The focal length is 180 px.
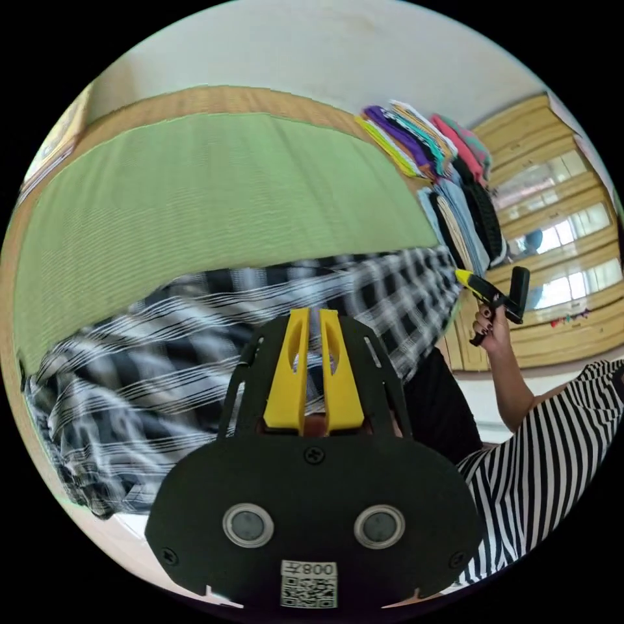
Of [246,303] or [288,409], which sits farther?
[246,303]

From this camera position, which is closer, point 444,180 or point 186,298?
point 186,298

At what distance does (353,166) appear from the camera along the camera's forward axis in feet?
1.469

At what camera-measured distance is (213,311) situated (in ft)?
0.743

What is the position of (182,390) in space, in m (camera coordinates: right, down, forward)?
(-0.172, 0.094, 0.191)

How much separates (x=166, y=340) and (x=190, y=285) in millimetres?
80

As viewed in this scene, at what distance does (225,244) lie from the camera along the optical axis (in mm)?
260

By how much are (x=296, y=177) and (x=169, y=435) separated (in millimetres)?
530

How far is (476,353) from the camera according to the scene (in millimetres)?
1368

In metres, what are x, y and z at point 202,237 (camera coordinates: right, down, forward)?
(-0.180, -0.129, 0.244)

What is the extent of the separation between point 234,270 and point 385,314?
294 millimetres

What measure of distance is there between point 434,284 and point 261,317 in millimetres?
504

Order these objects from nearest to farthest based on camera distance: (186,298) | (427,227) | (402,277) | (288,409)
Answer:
(288,409) < (186,298) < (402,277) < (427,227)

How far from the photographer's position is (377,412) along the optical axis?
64 millimetres

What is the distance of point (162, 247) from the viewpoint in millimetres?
212

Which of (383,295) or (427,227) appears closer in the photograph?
(383,295)

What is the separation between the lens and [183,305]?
0.672 ft

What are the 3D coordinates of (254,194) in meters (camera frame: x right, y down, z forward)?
(-0.116, -0.236, 0.293)

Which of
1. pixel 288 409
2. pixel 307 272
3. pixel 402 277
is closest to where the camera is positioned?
pixel 288 409

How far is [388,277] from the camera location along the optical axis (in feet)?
1.279

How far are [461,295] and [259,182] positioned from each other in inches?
30.95

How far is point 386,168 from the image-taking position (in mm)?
547

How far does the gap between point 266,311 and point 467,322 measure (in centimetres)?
189.6
